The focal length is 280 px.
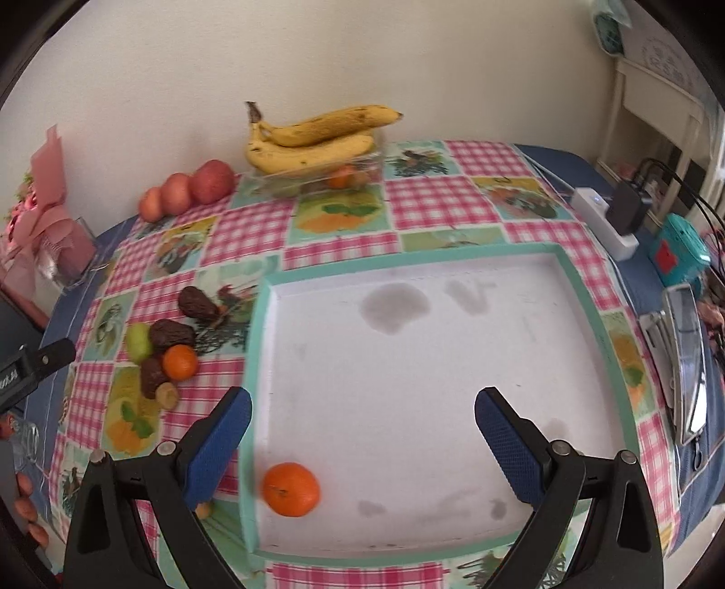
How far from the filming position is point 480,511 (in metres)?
0.140

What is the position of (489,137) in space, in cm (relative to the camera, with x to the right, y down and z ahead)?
(23.5, -32.0, 39.6)

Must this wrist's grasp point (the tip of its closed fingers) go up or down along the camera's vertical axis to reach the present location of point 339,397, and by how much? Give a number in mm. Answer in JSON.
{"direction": "down", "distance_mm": 27}

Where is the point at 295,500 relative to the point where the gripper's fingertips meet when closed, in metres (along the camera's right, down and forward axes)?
(-0.041, 0.078, 0.008)

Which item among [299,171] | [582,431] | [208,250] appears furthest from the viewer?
[208,250]

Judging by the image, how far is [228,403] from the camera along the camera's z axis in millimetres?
89

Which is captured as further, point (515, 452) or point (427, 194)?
point (427, 194)

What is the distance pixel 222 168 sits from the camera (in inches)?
14.59

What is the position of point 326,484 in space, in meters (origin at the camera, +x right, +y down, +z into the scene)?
(-0.025, 0.120, 0.166)

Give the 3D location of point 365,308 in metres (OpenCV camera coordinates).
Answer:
(0.004, -0.003, 0.239)

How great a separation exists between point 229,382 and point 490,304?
0.783ft

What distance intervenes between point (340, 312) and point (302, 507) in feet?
0.521

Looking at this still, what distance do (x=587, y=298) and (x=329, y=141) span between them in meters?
0.350

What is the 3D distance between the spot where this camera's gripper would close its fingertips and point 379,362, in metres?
0.083

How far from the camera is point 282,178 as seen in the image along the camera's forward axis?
0.306m

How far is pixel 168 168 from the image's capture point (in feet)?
1.324

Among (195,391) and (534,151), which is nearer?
(195,391)

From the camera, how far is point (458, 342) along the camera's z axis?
0.690 ft

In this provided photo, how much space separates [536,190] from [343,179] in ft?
0.898

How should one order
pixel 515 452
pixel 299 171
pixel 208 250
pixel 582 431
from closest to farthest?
pixel 515 452
pixel 582 431
pixel 299 171
pixel 208 250

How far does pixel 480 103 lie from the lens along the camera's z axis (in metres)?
0.345

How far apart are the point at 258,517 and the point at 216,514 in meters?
0.049

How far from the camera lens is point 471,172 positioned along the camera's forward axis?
0.346 metres

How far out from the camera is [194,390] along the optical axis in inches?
8.64

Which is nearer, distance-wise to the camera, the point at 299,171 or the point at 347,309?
the point at 347,309

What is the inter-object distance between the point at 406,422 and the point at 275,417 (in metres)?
0.099

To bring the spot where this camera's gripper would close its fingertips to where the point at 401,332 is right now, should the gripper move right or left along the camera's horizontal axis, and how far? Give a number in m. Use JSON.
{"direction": "right", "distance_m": 0.031}
